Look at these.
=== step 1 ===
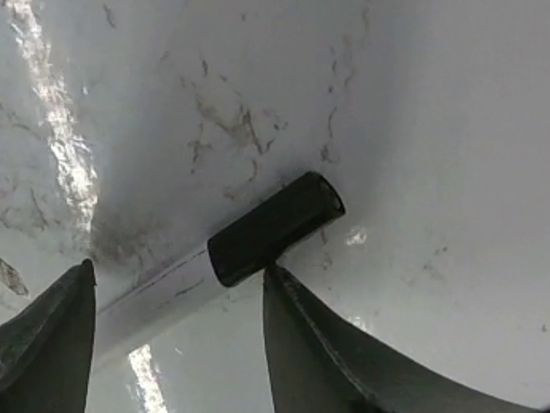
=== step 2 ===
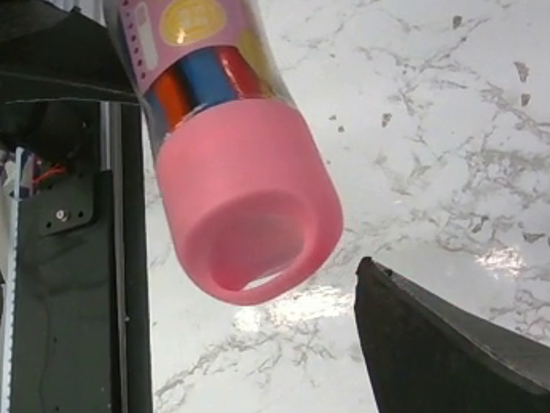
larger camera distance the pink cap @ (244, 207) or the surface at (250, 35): The surface at (250, 35)
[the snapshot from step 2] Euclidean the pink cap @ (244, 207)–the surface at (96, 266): 43.1 centimeters
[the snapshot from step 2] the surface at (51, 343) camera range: 53.4 centimeters
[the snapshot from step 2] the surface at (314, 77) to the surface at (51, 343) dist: 32.2 centimeters
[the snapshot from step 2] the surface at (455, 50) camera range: 45.9 centimeters
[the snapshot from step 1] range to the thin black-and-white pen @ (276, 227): 13.7 centimeters
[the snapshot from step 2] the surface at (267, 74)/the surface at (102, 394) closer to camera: The surface at (267, 74)
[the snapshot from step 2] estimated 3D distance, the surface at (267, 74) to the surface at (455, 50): 32.9 centimeters
